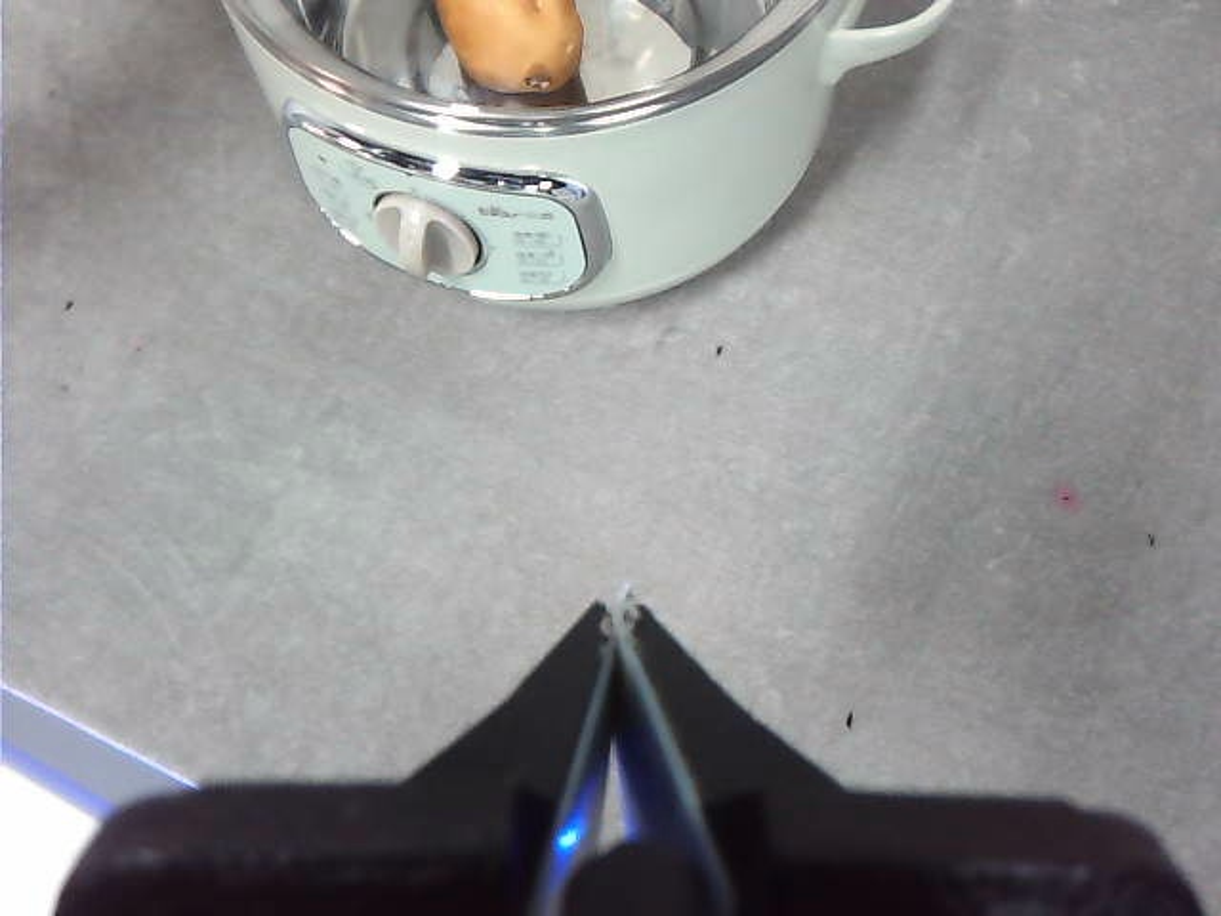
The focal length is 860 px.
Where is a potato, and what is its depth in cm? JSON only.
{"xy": [508, 41], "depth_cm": 33.6}
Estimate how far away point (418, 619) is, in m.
0.356
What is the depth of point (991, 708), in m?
0.341
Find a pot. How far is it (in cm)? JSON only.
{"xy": [668, 189], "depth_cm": 30.8}
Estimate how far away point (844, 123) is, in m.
0.428
